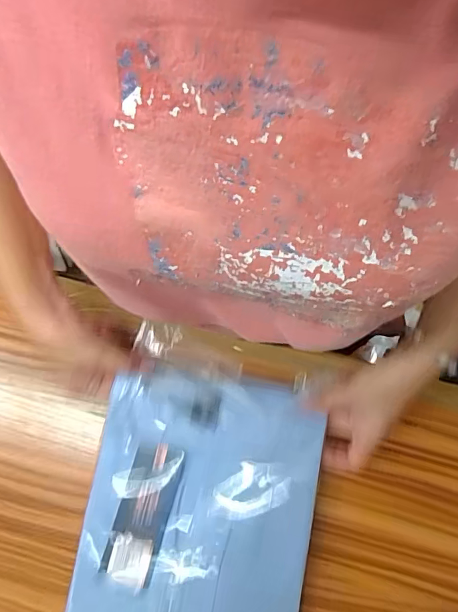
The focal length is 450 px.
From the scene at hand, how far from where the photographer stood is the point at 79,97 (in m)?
0.18

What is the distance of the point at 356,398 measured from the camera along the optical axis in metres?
0.38

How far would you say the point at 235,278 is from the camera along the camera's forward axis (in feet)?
0.77

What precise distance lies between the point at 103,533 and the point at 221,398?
0.16 metres

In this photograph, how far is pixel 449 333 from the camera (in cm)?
33.5

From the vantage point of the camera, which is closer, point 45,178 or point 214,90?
point 214,90

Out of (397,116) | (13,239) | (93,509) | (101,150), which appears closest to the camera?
(397,116)

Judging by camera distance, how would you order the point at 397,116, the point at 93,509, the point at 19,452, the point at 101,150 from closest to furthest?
1. the point at 397,116
2. the point at 101,150
3. the point at 93,509
4. the point at 19,452

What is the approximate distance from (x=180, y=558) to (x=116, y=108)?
0.37m

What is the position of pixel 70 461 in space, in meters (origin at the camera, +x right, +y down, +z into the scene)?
(-0.158, 0.156, 0.452)

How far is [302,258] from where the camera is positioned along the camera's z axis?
21.5cm

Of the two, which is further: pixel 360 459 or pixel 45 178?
pixel 360 459

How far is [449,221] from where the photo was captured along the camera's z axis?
184 mm

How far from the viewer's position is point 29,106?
18.6 cm

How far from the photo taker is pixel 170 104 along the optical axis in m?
0.18

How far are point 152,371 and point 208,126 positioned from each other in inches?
10.94

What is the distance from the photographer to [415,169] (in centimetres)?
16.9

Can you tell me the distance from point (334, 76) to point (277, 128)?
1.15 inches

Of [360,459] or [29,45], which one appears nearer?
[29,45]

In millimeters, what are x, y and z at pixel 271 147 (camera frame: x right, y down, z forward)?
(18, -65, 185)

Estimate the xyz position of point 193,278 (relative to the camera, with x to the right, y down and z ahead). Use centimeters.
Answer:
(-1.9, -1.5, 24.7)

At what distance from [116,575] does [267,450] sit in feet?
0.57

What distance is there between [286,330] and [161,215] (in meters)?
0.15
